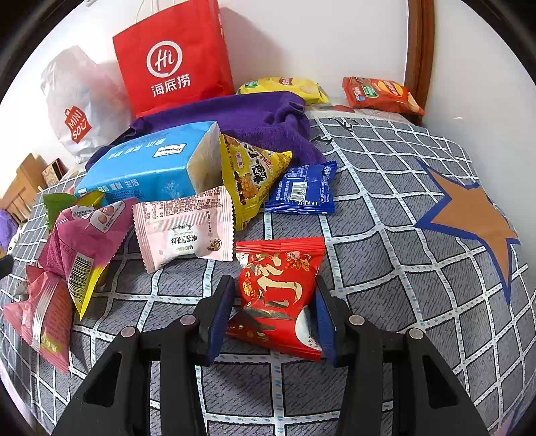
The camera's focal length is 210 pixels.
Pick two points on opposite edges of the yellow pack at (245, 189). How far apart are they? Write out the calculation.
True span ≈ 6.6 cm
Opposite edges: (235, 229), (256, 146)
Apparent span = √((256 - 235)² + (229 - 146)²) = 86 px
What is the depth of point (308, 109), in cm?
33.6
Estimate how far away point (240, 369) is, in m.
0.087
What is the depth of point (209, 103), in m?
0.338
